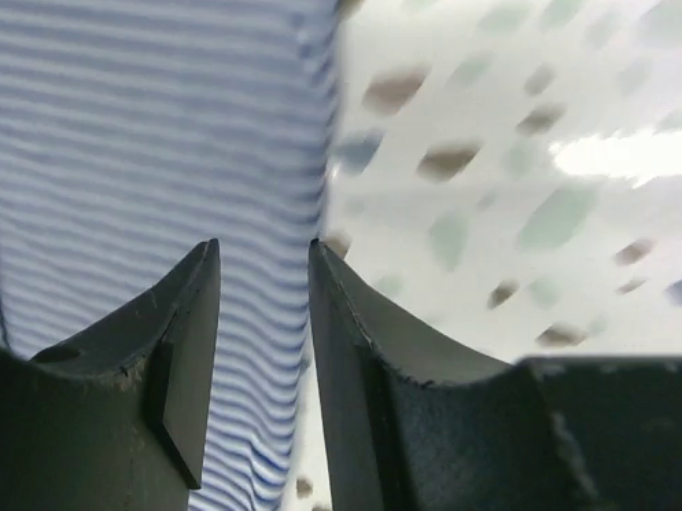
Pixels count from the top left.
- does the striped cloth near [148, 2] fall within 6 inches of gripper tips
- yes
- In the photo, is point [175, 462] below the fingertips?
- yes
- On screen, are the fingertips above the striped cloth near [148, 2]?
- no
